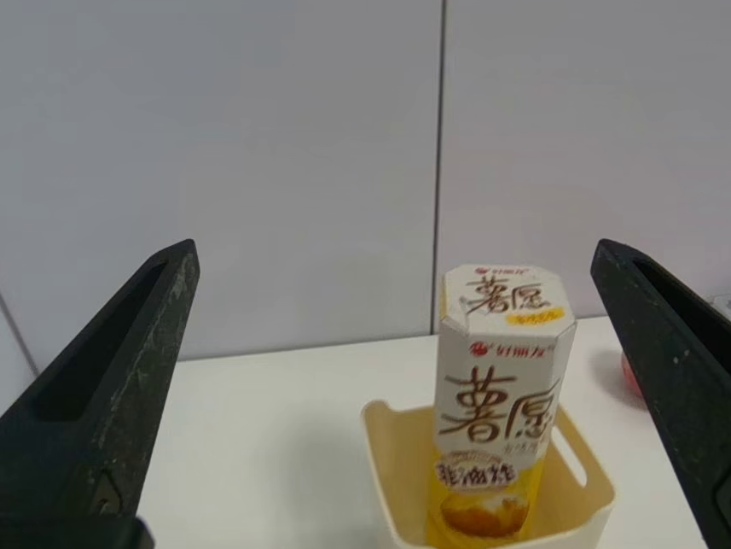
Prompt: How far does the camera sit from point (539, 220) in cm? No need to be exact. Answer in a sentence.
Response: It's roughly 51 centimetres from the lens.

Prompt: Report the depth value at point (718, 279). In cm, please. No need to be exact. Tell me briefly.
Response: Depth: 57 centimetres.

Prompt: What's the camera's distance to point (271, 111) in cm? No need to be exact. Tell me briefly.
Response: Somewhere near 43 centimetres.

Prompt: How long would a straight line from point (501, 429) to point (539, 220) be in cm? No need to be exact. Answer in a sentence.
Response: That's roughly 28 centimetres.

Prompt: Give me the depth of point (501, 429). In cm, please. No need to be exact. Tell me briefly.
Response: Around 28 centimetres.

